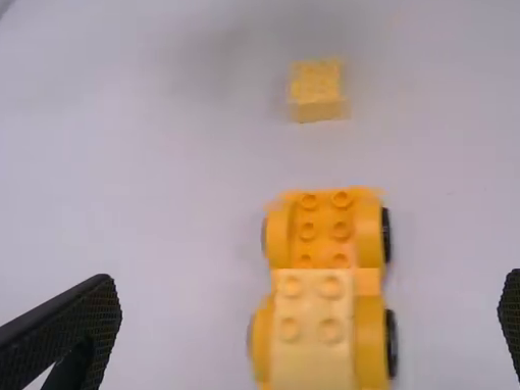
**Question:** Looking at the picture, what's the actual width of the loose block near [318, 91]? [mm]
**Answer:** 35 mm.

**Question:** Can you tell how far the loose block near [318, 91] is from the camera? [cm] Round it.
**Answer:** 25 cm.

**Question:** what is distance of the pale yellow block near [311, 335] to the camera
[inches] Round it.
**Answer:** 6 in.

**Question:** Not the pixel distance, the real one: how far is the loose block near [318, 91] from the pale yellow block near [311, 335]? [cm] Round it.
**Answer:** 14 cm.

